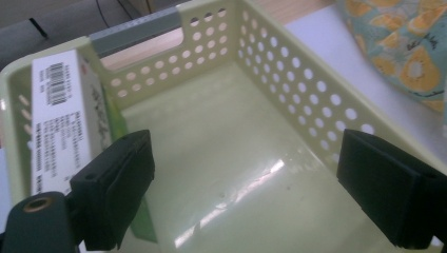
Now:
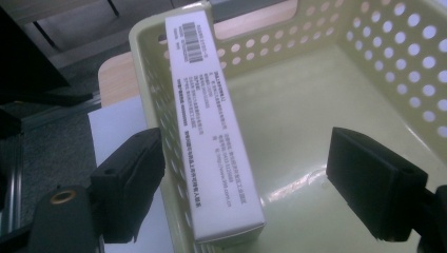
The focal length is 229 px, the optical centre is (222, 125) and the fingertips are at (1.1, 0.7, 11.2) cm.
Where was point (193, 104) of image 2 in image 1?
[50, 148]
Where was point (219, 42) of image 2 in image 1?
[111, 73]
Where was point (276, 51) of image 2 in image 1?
[176, 73]
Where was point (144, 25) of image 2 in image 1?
[17, 67]
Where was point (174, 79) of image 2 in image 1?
[34, 124]
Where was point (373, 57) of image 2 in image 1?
[259, 72]
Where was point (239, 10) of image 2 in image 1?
[123, 42]
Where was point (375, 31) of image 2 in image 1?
[255, 49]
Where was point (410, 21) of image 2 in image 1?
[272, 42]
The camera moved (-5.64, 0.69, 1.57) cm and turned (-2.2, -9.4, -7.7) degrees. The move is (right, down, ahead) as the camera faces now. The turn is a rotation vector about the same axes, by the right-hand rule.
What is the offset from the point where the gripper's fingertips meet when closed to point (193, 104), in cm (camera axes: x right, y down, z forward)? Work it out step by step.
In image 1: (50, 148)
Lens distortion: small
With the camera's turn undone = (50, 148) rotated by (2.2, 9.4, 7.7) degrees = (102, 119)
Parallax in x = 102 − 193 = -91 px
Pixels from centre = 102 − 222 = -120 px
Depth = (focal length × move right − pixels from centre × move ahead) ÷ parallax = (229 × (-5.64) − (-120) × 1.57) ÷ (-91) = (-1291.56 − (-188.4)) ÷ (-91) = -1103.16 ÷ (-91) = 12.1 cm
Right of the camera = (x − centre x) × depth ÷ focal length = (193 − 222) × 12.1 ÷ 229 = -1.5 cm
Down from the camera = (y − centre y) × depth ÷ focal length = (104 − 125) × 12.1 ÷ 229 = -1.1 cm
From the fingertips = (right, down, depth) − fingertips = (-1.5, -1.1, 12.1) − (1.1, 0.7, 11.2) = (-2.6, -1.8, 0.9) cm
Between the fingers? maybe
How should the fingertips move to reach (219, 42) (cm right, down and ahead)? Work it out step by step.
In image 1: (111, 73)
Lens distortion: small
With the camera's turn undone = (111, 73) rotated by (2.2, 9.4, 7.7) degrees = (161, 56)
Parallax in x = 161 − 219 = -58 px
Pixels from centre = 161 − 222 = -61 px
Depth = (focal length × move right − pixels from centre × move ahead) ÷ parallax = (229 × (-5.64) − (-61) × 1.57) ÷ (-58) = (-1291.56 − (-95.77)) ÷ (-58) = -1195.79 ÷ (-58) = 20.6 cm
Right of the camera = (x − centre x) × depth ÷ focal length = (219 − 222) × 20.6 ÷ 229 = -0.3 cm
Down from the camera = (y − centre y) × depth ÷ focal length = (42 − 125) × 20.6 ÷ 229 = -7.5 cm
From the fingertips = (right, down, depth) − fingertips = (-0.3, -7.5, 20.6) − (1.1, 0.7, 11.2) = (-1.4, -8.2, 9.4) cm
Between the fingers? no
